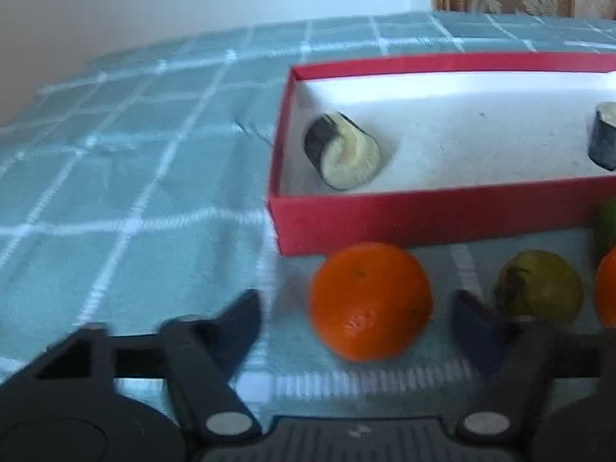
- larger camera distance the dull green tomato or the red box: red box
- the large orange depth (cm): 13.8
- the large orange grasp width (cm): 4.3
